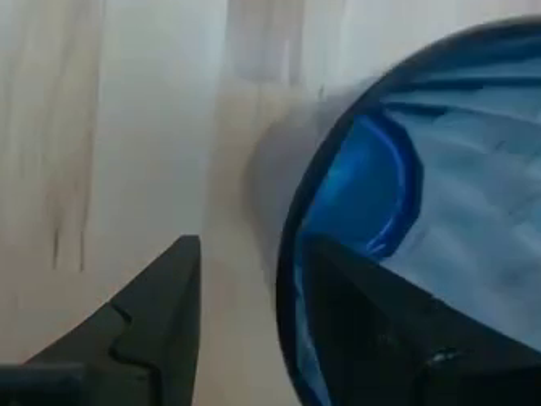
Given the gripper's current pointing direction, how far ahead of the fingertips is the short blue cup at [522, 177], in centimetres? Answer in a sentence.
The axial distance from the jaws to the short blue cup at [522, 177] is 9.0 cm.
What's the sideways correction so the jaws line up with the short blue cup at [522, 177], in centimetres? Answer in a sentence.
The lateral shift required before the jaws line up with the short blue cup at [522, 177] is 11.2 cm right.
